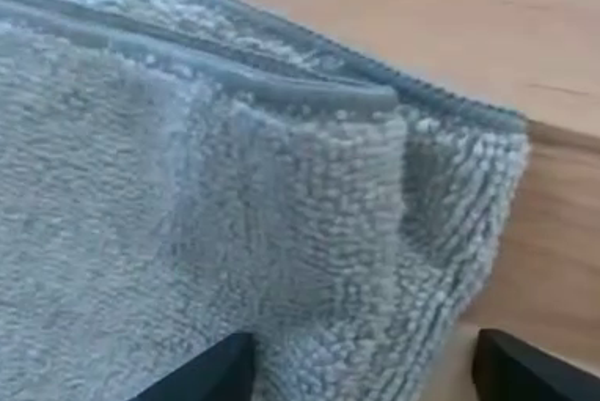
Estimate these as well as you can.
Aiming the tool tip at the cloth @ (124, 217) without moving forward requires 55 mm to the left and 26 mm up.
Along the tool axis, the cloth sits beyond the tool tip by 16 mm.
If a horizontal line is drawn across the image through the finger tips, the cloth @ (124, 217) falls above it.
